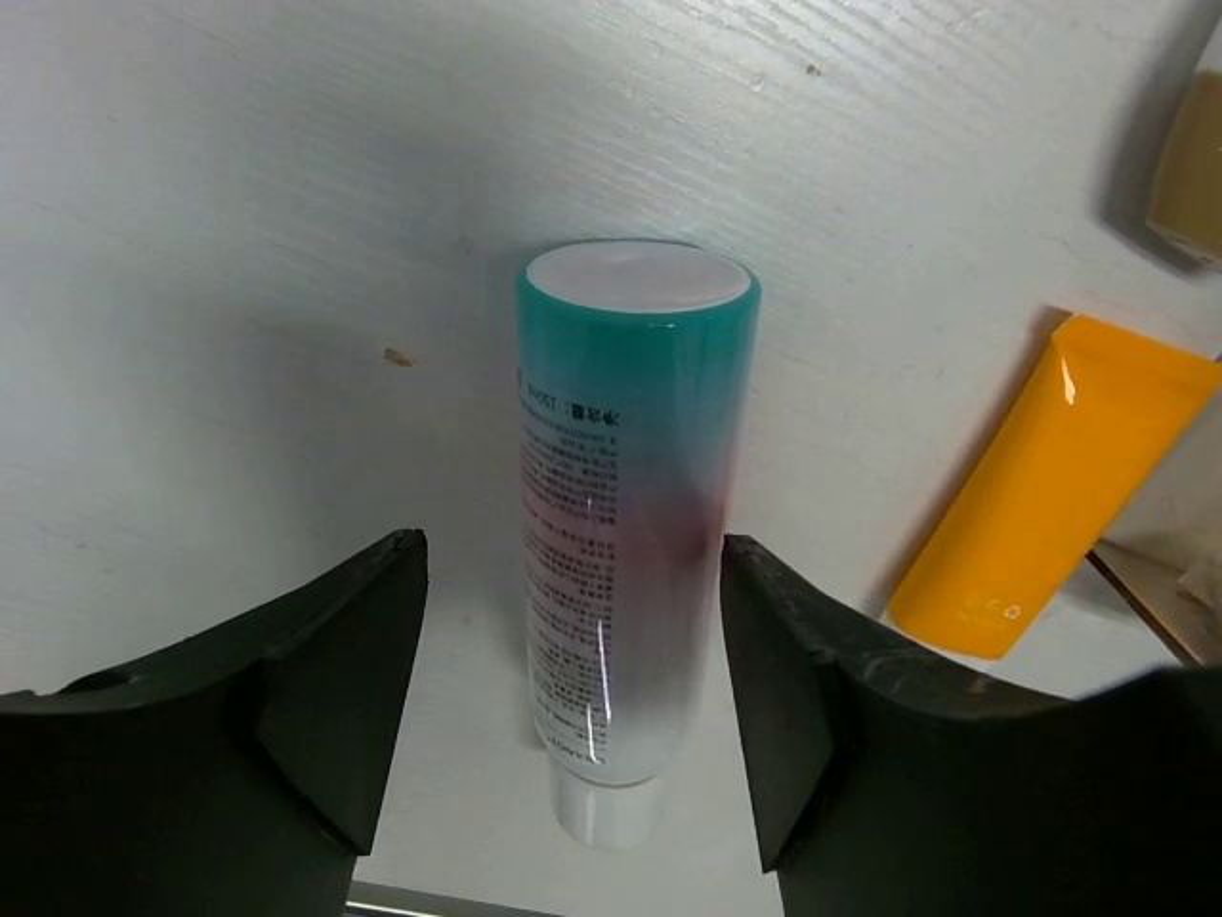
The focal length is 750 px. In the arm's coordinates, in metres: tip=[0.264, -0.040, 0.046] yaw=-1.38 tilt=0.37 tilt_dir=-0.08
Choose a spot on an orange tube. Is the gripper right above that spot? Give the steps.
Orange tube: pixel (1110, 396)
Where the gripper would land: (569, 550)
Offset right in the image: about 0.126 m
Offset up in the image: about 0.017 m
Image right, in the arm's axes = (cos(yaw), sin(yaw)) = (cos(-1.38), sin(-1.38)) = (0.190, -0.982)
Image up, in the arm's axes = (-sin(yaw), cos(yaw)) = (0.982, 0.190)
Move = offset right * image right + offset up * image up = 0.126 * (0.190, -0.982) + 0.017 * (0.982, 0.190) = (0.041, -0.121) m
Goal = tip + move = (0.264, -0.040) + (0.041, -0.121) = (0.305, -0.161) m
Length of the move = sqrt(0.041^2 + (-0.121)^2) = 0.128 m
Lined up (within 0.02 m)? 0.128 >= 0.02, so no
